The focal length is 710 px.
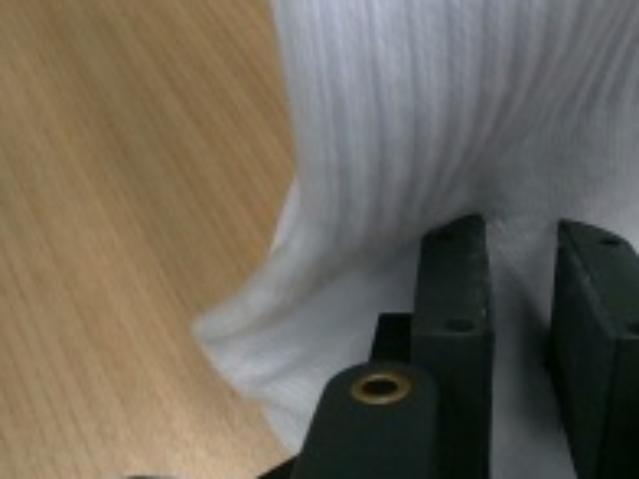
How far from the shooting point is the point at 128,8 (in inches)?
6.40

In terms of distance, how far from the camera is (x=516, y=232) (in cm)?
10.3

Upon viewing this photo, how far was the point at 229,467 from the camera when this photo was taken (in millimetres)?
111

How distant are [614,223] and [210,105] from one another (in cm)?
8.1

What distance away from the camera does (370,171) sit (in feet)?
0.266

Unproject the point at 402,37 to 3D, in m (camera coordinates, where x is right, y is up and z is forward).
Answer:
(0.008, 0.020, 0.071)

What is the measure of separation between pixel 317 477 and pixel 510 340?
0.047m

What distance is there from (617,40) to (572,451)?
51 millimetres

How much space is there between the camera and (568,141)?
9.5 centimetres

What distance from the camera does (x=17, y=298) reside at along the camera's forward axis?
0.135 m

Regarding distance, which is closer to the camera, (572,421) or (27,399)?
(572,421)

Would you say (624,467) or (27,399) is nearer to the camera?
(624,467)

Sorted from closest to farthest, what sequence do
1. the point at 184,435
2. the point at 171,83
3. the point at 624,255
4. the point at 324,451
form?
the point at 324,451, the point at 624,255, the point at 184,435, the point at 171,83

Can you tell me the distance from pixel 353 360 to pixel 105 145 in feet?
0.241

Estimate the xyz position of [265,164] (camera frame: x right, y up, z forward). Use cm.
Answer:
(-0.9, 1.4, 13.6)

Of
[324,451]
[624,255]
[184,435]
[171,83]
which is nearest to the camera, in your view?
[324,451]

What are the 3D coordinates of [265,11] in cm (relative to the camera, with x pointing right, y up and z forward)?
(-1.0, 4.8, 15.4)

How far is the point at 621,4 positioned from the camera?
0.077 metres

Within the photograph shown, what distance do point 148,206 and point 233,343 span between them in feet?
0.132

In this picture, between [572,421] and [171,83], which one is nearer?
[572,421]

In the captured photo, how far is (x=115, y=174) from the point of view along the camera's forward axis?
0.467ft

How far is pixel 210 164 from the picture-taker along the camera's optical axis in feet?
0.454

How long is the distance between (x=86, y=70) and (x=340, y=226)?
3.55 inches
